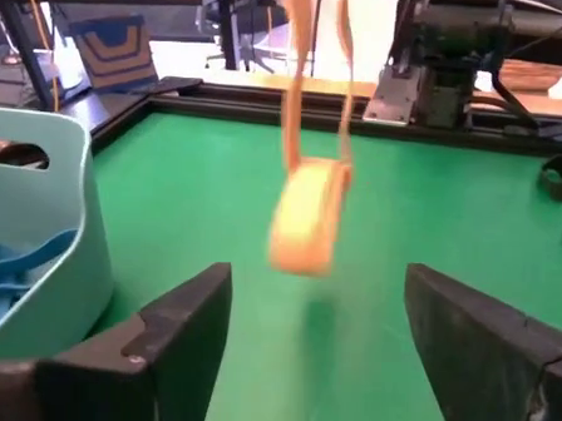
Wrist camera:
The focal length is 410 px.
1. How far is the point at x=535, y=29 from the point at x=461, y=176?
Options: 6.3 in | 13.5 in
13.5 in
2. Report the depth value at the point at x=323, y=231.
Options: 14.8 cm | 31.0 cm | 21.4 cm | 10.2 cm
21.4 cm
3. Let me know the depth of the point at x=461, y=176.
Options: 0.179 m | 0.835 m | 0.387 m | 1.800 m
0.387 m
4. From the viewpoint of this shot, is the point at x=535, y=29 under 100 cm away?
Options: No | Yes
Yes
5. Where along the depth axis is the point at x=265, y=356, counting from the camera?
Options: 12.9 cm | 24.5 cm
24.5 cm
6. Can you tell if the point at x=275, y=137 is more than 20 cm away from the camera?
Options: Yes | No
Yes
